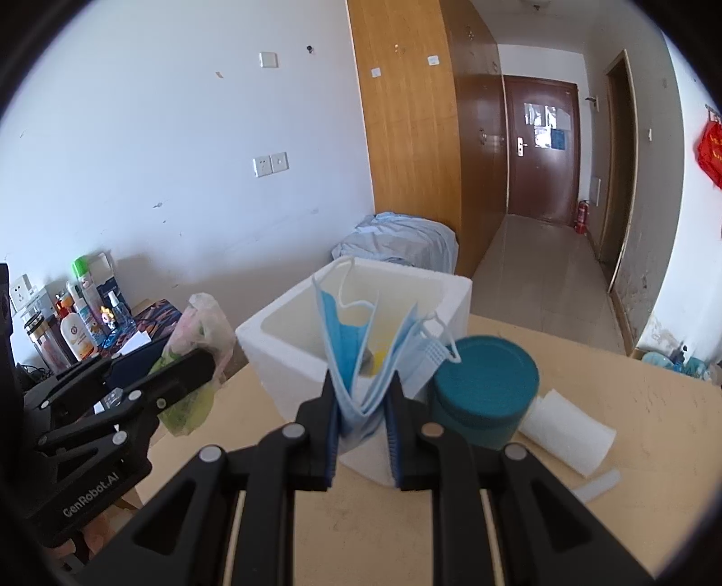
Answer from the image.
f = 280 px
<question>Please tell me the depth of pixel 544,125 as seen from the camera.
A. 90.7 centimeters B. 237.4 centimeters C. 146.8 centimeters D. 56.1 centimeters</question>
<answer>B</answer>
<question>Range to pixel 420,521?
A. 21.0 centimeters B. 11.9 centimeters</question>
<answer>A</answer>
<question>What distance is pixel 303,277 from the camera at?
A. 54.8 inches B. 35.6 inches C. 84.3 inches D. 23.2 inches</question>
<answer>A</answer>
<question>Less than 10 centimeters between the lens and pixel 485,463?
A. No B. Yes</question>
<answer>B</answer>
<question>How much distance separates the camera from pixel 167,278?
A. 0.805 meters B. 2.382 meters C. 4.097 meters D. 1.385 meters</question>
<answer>A</answer>
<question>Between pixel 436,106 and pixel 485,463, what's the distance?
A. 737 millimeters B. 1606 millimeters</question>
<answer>B</answer>
